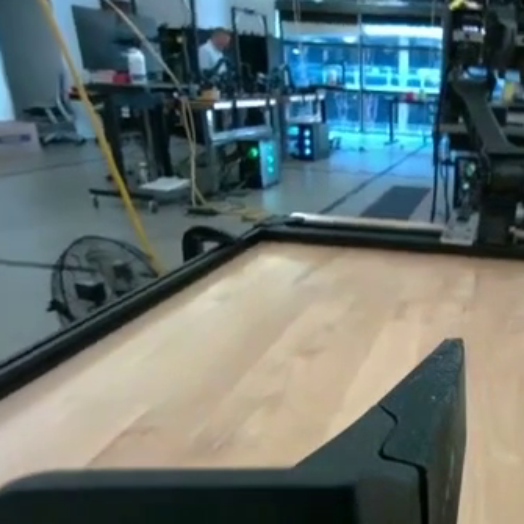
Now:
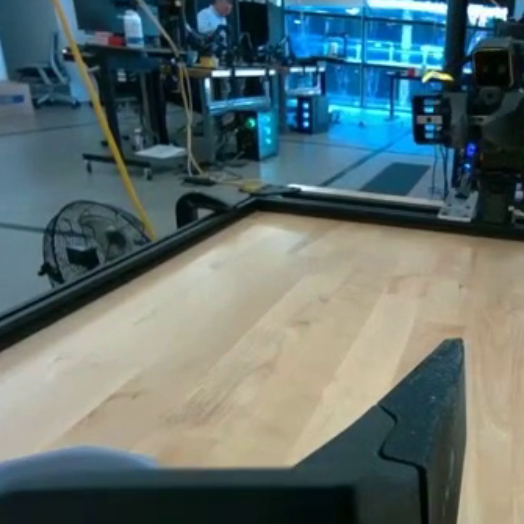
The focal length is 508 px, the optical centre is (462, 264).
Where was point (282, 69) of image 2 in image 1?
[282, 98]
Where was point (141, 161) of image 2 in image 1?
[146, 195]
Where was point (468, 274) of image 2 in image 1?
[472, 297]
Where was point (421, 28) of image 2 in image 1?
[417, 53]
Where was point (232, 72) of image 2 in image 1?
[233, 104]
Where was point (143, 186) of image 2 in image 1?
[148, 219]
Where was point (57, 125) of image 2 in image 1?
[63, 163]
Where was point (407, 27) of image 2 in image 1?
[404, 52]
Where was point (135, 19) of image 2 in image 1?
[138, 56]
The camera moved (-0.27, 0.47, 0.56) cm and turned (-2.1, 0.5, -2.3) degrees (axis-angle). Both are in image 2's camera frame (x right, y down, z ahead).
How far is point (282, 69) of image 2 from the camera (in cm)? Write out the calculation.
Same point in image 1: (282, 98)
Lens distortion: small
Corrected for the turn = (282, 98) rotated by (2.1, -0.5, 2.3) degrees = (282, 69)
Disparity in x = 282 − 282 = 0 px, too small to triangulate
Estimated depth ≈ 436.4 cm
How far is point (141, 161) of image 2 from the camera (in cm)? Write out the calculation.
Same point in image 1: (146, 195)
Lens distortion: small
Corrected for the turn = (146, 195) rotated by (2.1, -0.5, 2.3) degrees = (141, 163)
Disparity in y = 163 − 161 = 2 px, too small to triangulate
Estimated depth ≈ 405.3 cm
